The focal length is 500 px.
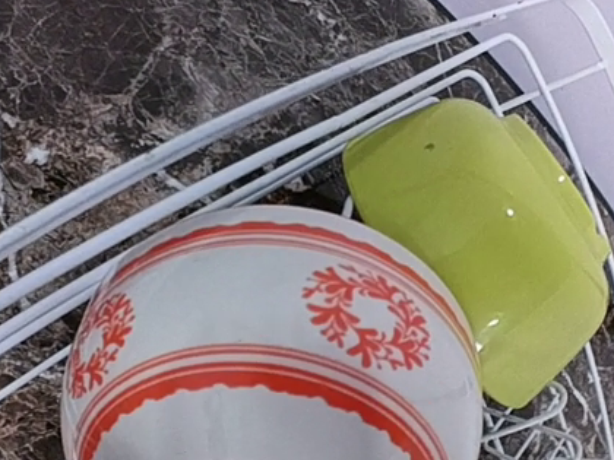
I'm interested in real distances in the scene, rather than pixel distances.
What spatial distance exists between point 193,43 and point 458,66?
16.4 cm

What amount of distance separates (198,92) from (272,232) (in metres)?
0.12

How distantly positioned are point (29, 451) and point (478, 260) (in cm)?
16.1

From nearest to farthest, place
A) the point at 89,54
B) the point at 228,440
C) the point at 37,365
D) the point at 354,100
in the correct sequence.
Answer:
the point at 228,440
the point at 37,365
the point at 89,54
the point at 354,100

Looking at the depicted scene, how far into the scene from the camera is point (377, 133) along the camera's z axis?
15.5cm

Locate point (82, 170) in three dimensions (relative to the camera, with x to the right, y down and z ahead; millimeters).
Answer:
(-84, -23, 174)

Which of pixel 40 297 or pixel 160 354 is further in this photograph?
pixel 40 297

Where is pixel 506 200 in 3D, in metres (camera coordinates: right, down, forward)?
(0.055, -0.009, 0.131)

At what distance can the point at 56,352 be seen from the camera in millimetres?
159

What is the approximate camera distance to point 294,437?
77mm

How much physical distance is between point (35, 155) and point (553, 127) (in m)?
0.35

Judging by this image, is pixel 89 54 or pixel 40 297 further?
pixel 89 54

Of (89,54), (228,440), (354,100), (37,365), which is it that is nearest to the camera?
(228,440)

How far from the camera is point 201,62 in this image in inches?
8.15

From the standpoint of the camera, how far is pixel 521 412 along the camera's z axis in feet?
0.93

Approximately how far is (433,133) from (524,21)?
0.24m

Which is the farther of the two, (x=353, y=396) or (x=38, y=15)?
(x=38, y=15)

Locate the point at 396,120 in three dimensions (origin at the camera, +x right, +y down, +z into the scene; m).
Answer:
(0.029, -0.035, 0.157)

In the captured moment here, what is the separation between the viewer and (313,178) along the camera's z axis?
8.93 inches

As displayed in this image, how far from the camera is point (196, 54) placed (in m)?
0.21

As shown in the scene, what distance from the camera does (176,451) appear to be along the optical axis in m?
0.08

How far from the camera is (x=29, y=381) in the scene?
152 mm

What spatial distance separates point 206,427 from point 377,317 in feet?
0.12
